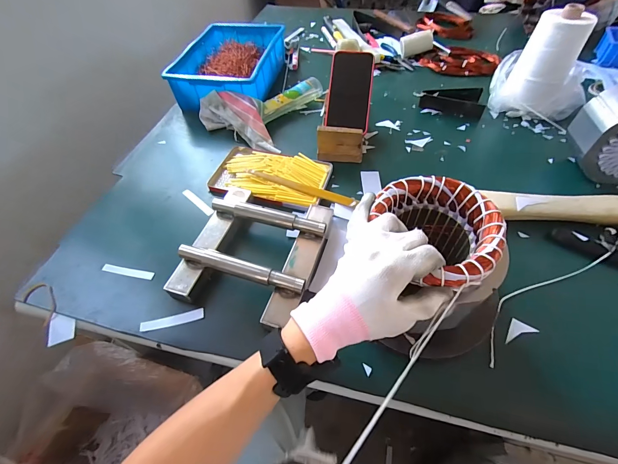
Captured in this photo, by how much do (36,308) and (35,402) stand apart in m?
0.422

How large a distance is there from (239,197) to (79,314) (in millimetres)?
265

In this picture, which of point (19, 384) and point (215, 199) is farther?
point (19, 384)

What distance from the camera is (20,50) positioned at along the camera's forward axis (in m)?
0.794

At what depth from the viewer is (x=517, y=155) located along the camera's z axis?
1.858 feet

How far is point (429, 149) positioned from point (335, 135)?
0.187m

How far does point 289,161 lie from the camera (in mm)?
556

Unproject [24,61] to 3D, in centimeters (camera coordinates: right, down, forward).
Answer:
(-76.1, -45.6, 81.6)

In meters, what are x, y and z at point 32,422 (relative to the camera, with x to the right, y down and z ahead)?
(-0.613, 0.422, 0.679)

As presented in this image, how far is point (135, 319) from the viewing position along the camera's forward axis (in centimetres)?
39.5

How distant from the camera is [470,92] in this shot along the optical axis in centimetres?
66.4

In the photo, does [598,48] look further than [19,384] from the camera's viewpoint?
No

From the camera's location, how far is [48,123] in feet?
3.041

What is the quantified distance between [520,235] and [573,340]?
0.151m

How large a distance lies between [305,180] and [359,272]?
11.52 inches

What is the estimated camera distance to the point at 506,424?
32.4 cm

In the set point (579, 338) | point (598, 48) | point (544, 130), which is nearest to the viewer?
point (579, 338)

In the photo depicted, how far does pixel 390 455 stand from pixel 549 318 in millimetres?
737

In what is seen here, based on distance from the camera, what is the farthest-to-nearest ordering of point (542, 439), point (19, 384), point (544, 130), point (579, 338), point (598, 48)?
point (19, 384) > point (598, 48) > point (544, 130) > point (579, 338) > point (542, 439)

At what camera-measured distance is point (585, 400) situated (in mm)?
345

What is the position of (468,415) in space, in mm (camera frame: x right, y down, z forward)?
(170, 196, 327)

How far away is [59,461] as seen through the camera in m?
0.700

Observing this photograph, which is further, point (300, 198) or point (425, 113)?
point (425, 113)
